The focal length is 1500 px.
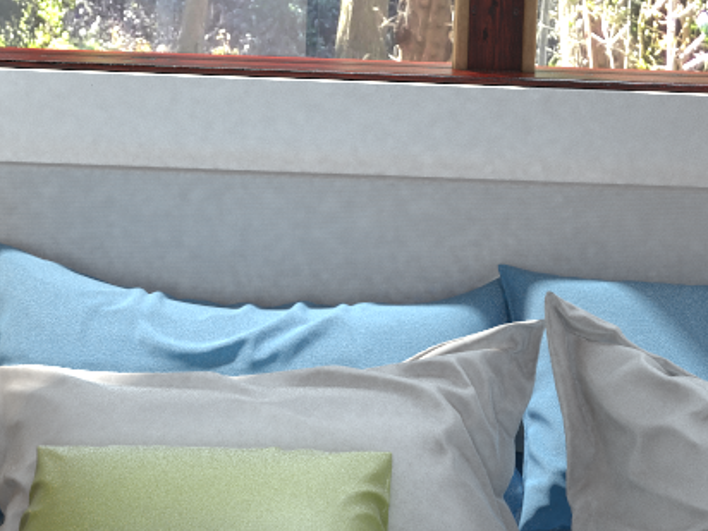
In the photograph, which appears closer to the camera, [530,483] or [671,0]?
[530,483]

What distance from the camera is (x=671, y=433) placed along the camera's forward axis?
2.09m

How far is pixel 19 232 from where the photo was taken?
8.52ft

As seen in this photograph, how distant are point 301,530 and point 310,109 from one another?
0.90m

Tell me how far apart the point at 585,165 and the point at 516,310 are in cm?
29

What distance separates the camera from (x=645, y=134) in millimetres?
2595

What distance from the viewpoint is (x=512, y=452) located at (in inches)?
88.5

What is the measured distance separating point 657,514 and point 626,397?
0.17 metres

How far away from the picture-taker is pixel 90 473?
6.46 ft

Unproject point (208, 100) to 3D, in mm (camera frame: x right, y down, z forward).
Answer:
(-250, -282, 2582)

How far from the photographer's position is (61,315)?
2.38 meters

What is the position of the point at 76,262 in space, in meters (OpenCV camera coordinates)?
(-0.47, -0.01, 2.61)

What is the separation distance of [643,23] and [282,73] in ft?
2.18

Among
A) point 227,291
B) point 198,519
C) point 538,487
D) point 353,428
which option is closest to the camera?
point 198,519

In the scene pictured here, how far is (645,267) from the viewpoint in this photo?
2.61 metres

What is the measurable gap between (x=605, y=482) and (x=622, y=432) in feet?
0.24

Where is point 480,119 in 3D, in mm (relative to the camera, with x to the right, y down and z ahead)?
(217, -250, 2588)

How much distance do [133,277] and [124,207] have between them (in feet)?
0.40

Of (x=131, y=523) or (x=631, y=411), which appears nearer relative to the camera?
(x=131, y=523)

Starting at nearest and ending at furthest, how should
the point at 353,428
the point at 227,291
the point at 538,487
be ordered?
1. the point at 353,428
2. the point at 538,487
3. the point at 227,291

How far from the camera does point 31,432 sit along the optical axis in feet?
7.09

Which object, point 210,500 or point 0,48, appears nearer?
point 210,500

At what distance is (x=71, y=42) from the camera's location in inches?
106
